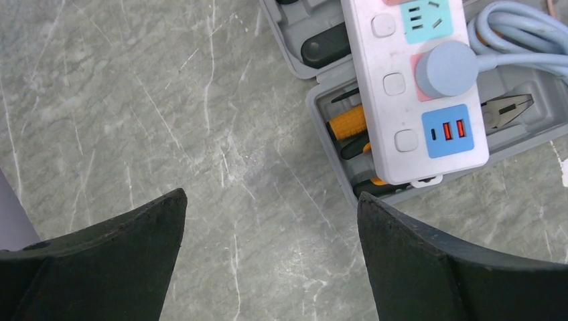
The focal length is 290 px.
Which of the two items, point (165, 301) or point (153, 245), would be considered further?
point (165, 301)

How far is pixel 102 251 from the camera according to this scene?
8.0 centimetres

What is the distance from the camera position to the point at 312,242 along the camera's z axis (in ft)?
0.941

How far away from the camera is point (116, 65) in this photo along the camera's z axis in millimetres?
288

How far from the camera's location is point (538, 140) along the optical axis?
9.35 inches

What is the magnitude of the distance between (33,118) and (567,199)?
0.531 m

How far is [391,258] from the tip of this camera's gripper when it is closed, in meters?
0.068

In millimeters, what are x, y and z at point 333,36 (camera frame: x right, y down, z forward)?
(43, -107, 245)

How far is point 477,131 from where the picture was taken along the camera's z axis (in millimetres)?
208

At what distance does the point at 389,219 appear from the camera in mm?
103

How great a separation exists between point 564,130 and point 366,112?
0.548 ft

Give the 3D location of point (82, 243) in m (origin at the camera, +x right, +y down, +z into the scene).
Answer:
(-0.055, 0.022, 0.078)

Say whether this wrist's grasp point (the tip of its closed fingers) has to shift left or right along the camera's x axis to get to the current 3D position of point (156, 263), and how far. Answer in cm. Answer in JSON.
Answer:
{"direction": "left", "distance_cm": 4.4}

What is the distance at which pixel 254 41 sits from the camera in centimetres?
27.4

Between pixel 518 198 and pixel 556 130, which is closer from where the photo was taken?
pixel 556 130

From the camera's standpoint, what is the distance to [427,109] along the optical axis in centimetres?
20.8

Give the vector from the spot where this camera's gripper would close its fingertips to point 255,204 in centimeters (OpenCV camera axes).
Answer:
(-2.1, 2.5, 13.9)

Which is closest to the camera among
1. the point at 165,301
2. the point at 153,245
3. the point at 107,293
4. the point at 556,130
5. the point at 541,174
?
the point at 107,293

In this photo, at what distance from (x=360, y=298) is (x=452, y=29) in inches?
9.84

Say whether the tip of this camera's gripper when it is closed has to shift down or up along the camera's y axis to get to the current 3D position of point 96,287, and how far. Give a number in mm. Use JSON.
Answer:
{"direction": "down", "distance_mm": 17}

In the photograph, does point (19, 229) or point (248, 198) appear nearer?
point (248, 198)

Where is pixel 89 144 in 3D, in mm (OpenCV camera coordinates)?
(-202, -18, 299)

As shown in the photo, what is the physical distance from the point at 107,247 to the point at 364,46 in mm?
197

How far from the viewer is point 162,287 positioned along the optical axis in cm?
12.0

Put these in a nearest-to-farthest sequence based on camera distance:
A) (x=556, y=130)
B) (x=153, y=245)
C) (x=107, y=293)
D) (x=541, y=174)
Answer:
(x=107, y=293), (x=153, y=245), (x=556, y=130), (x=541, y=174)

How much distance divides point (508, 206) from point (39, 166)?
1.554ft
